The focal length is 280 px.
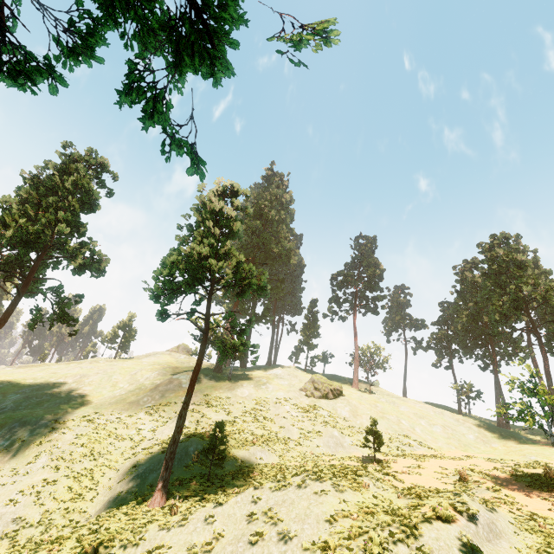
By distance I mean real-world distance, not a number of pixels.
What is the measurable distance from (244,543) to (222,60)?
1563 cm

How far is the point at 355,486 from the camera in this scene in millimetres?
13734

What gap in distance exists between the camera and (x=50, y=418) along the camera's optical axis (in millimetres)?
29594

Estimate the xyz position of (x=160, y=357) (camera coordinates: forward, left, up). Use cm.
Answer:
(6075, 2553, -1775)

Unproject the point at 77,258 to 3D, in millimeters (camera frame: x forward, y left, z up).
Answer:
(30109, 21688, 2023)

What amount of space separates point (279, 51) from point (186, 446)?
86.7 feet

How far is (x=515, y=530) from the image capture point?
11445mm

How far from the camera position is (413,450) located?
96.1 feet

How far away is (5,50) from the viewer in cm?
496

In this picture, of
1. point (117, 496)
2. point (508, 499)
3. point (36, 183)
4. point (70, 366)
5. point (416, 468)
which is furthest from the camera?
point (70, 366)

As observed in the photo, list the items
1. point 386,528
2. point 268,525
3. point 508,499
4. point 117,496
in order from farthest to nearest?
point 117,496
point 508,499
point 268,525
point 386,528

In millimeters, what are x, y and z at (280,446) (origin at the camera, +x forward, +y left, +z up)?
(26062, -285, -15923)

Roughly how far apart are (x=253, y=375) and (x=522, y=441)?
37115 millimetres

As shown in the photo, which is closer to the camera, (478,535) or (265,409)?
(478,535)

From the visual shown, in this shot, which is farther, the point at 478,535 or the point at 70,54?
the point at 478,535

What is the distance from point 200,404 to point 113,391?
1503cm

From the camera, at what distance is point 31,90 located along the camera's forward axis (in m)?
4.43

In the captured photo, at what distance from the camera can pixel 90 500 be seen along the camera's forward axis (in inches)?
784

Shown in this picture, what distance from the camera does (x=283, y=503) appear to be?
42.4 feet

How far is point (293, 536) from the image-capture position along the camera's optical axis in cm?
1069

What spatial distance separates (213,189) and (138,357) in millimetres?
54754

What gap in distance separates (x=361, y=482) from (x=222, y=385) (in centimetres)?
2926

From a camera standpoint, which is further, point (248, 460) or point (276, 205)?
point (276, 205)
